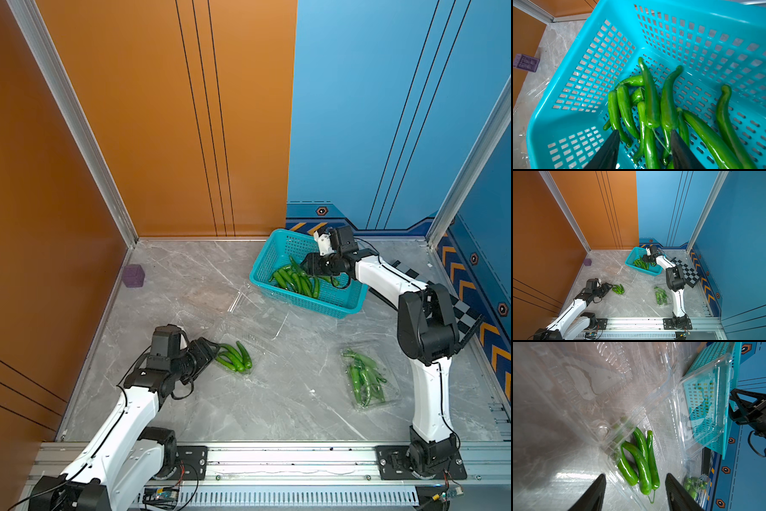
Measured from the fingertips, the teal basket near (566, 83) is 157 mm away.
